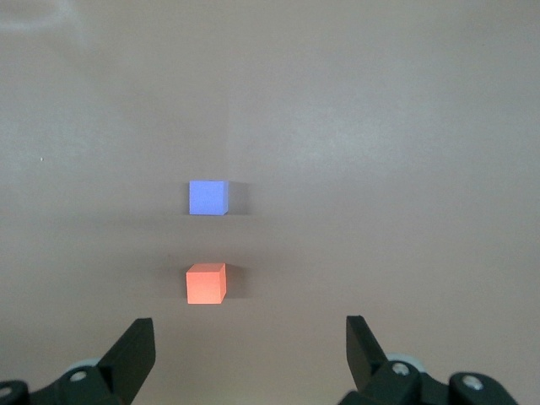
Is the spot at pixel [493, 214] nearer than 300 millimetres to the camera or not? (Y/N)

N

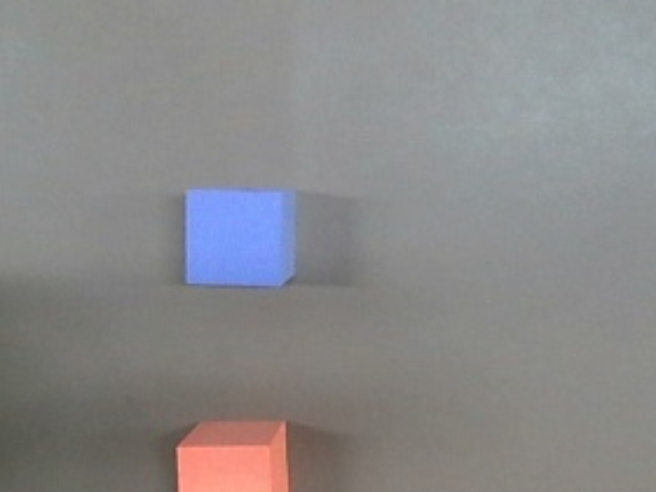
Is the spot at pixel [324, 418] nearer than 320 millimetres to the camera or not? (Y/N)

N

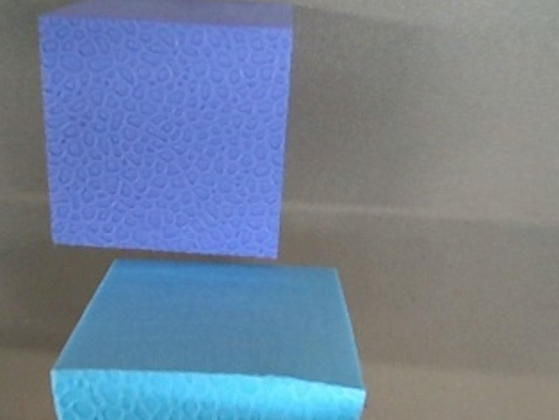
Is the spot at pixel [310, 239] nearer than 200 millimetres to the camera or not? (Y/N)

N

